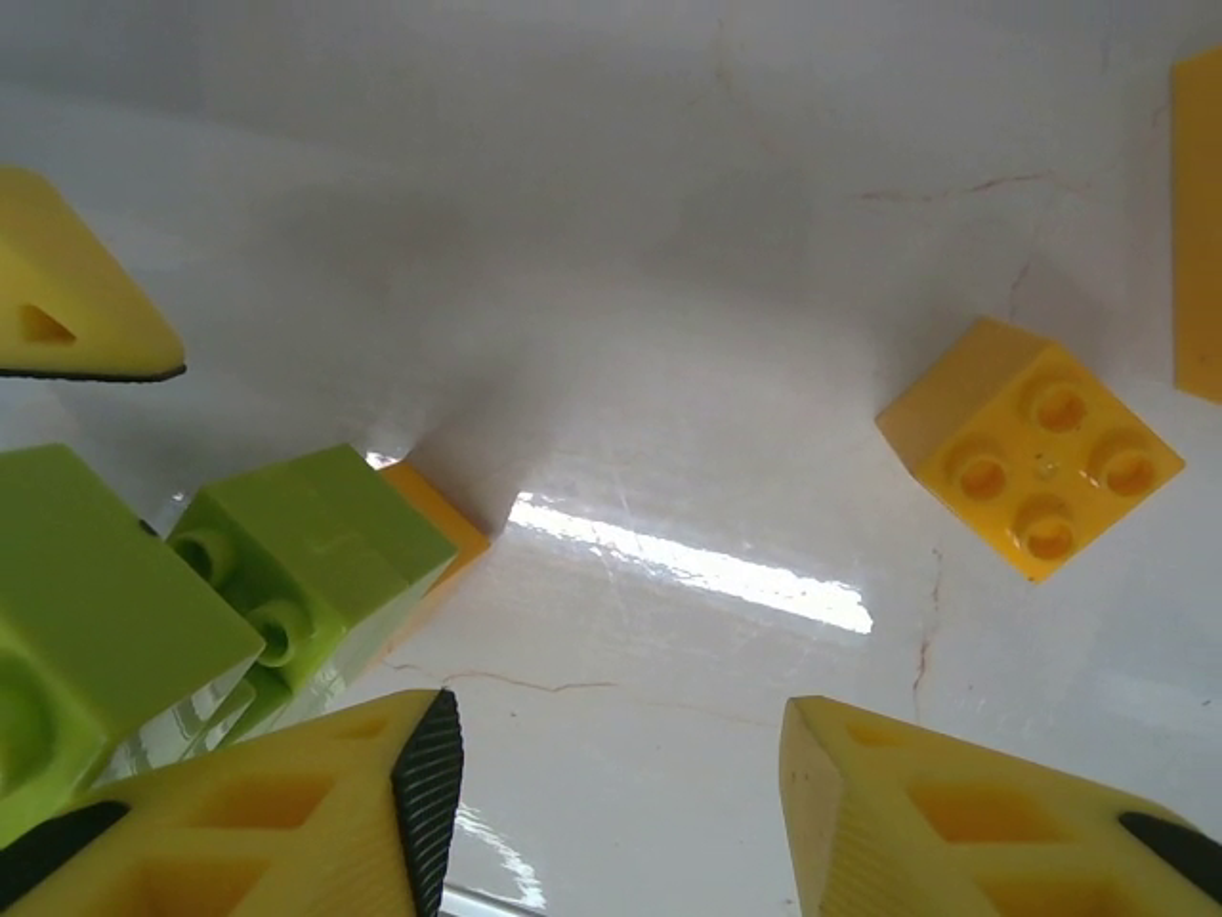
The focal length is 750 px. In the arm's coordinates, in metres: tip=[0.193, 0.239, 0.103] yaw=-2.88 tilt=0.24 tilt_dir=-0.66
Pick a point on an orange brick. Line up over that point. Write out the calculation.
Orange brick: at (1032, 469)
Spot straight below the gripper: (673, 497)
Error right in the picture ≈ 0.064 m
Error up in the picture ≈ 0.022 m
Picture right, in the arm's axes = (cos(yaw), sin(yaw)) = (cos(-2.88), sin(-2.88)) = (-0.966, -0.259)
Picture up, in the arm's axes = (-sin(yaw), cos(yaw)) = (0.259, -0.966)
Move = error right × picture right + error up × picture up = 0.064 × (-0.966, -0.259) + 0.022 × (0.259, -0.966) = (-0.056, -0.038) m
Goal = tip + move = (0.193, 0.239) + (-0.056, -0.038) = (0.137, 0.201) m
Distance to move = √((-0.056)² + (-0.038)²) = 0.068 m
Lined up already (within 0.02 m)? 0.068 ≥ 0.02, so no
